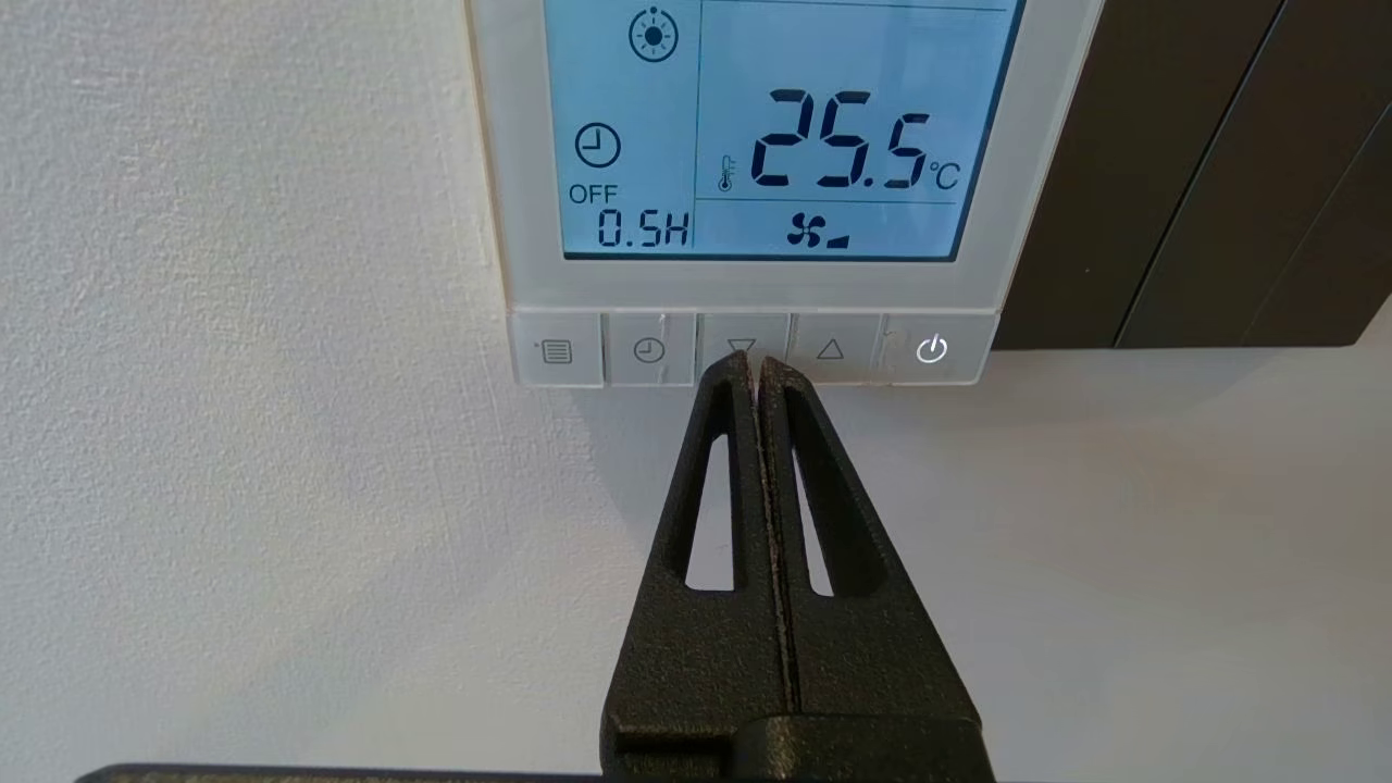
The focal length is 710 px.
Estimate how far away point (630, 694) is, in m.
0.071
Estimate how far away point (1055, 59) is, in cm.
9.4
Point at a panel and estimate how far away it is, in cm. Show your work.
Position in the image: (750, 285)
Edge pixels: (491, 193), (1040, 193)
Apparent size = 1040 - 491 = 549 px
True size: about 8.1 cm
Depth = focal length * true size / apparent size = 710 * 8.1 / 549 = 10.5 cm
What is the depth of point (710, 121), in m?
0.097
